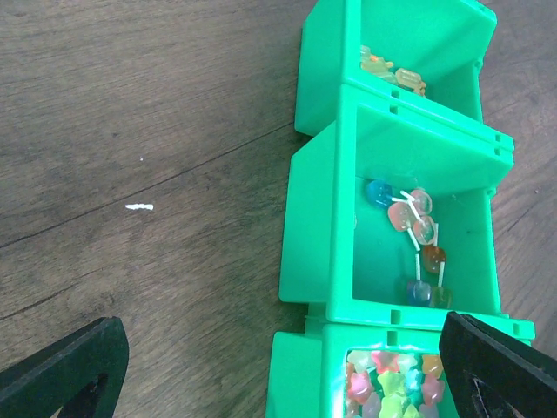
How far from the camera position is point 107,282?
182 millimetres

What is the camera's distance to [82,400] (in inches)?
3.16

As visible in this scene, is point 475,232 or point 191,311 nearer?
point 191,311

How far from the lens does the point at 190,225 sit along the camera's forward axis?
20.7 cm

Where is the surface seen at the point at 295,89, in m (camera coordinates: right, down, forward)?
(0.010, -0.095, 0.264)

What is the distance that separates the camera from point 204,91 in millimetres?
231

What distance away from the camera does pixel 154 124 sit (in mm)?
211

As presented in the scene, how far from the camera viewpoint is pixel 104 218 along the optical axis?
7.39 inches

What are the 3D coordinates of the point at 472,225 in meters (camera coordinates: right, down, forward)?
(0.148, 0.010, 0.264)

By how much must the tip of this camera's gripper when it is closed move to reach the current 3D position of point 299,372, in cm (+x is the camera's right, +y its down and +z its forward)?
(0.9, 5.0, 8.3)

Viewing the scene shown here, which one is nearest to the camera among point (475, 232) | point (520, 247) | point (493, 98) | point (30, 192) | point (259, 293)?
point (30, 192)

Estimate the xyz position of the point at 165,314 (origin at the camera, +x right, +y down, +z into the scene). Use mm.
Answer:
(-65, 58, 191)

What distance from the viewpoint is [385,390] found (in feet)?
0.756

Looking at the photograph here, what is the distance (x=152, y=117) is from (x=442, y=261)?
0.781ft

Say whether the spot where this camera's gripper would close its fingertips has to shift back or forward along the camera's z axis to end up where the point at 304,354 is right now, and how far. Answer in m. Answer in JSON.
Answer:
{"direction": "forward", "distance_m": 0.083}

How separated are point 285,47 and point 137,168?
0.501 ft

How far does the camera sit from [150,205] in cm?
20.0

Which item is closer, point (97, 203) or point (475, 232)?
point (97, 203)

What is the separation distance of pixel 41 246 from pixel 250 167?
0.418 ft

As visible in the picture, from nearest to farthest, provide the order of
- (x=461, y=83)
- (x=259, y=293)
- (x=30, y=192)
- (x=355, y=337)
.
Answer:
(x=355, y=337), (x=30, y=192), (x=259, y=293), (x=461, y=83)

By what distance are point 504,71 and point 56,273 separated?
492mm

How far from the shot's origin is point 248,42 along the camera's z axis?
0.255 meters

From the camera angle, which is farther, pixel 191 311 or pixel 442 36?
pixel 442 36

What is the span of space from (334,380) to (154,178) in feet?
0.483

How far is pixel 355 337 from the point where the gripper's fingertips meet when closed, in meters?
0.065

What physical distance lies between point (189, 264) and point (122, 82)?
4.68 inches

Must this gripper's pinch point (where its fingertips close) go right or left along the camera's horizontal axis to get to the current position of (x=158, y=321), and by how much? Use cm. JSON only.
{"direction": "left", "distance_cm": 6.9}
